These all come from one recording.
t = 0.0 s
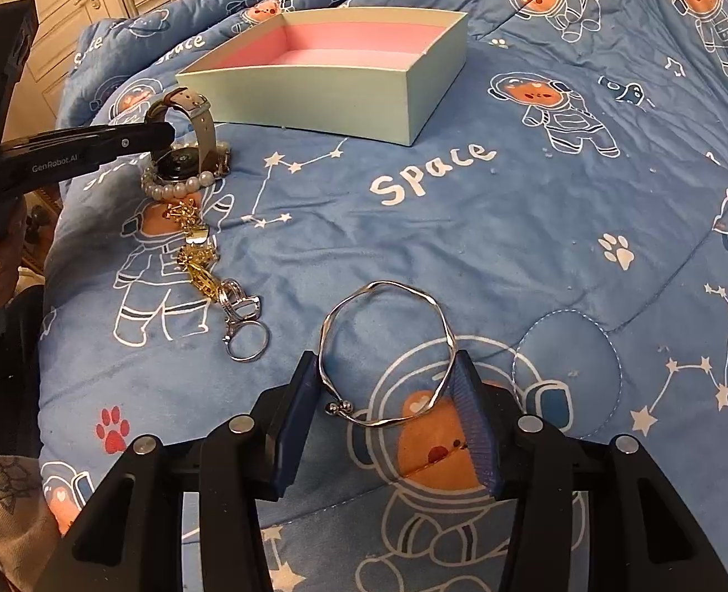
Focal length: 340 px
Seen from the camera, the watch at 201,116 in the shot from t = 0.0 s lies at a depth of 16.6 centimeters.
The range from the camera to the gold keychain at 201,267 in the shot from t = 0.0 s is 15.4 centimeters.
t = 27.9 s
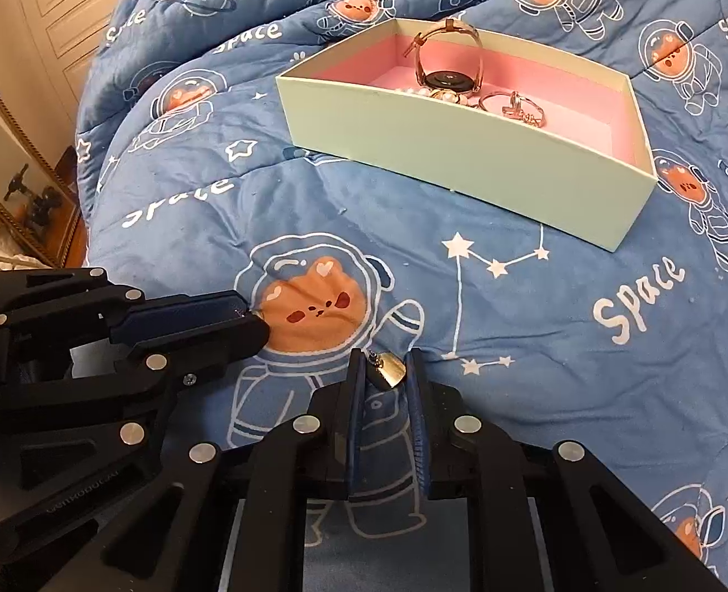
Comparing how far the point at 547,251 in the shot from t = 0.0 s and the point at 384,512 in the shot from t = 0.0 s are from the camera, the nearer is the point at 384,512 in the shot from t = 0.0 s.
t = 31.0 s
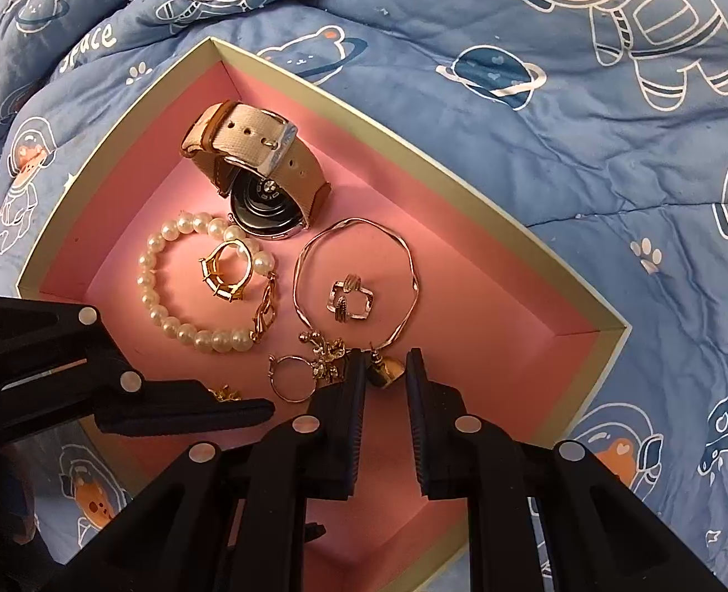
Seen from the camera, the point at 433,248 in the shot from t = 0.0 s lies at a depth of 14.3 centimeters.
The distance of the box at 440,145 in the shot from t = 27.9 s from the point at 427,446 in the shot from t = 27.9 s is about 12.6 centimeters.
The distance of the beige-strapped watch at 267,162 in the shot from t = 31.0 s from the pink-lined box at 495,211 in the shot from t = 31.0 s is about 6.6 centimeters.
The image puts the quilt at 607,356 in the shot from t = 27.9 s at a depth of 11.0 centimeters.
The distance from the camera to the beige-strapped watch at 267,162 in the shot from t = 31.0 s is 9.0 centimeters.
